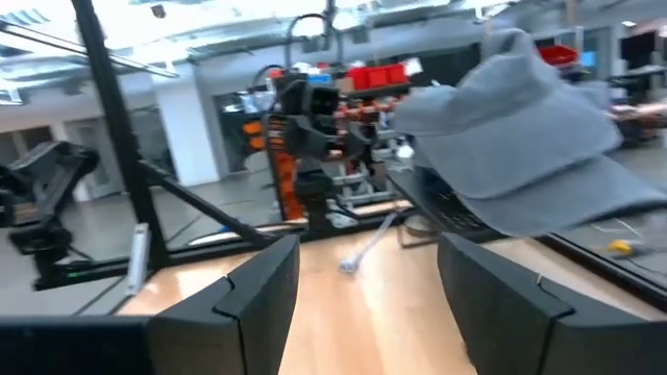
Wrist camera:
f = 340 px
Report the point-to-point distance between the surface at (50,63) and the surface at (541,335). In m, please. Roughly 6.39 m in a straight line.
What's the camera's distance to the surface at (206,70)? In m, please. The depth is 5.49 m.
How far does the surface at (541,335) lie from the point of view of this shot? In m, please. Around 0.06 m.
What's the distance to the surface at (50,63) from the camera position? In m, please. The depth is 4.67 m.
depth from camera for the surface at (511,138)
In m, please. Roughly 0.30 m.
How far is the surface at (206,70) to the surface at (511,138)? In m, please. Estimated: 5.98 m.
Which of these is closer to the viewer: the surface at (208,130) or the surface at (442,195)? That's the surface at (442,195).
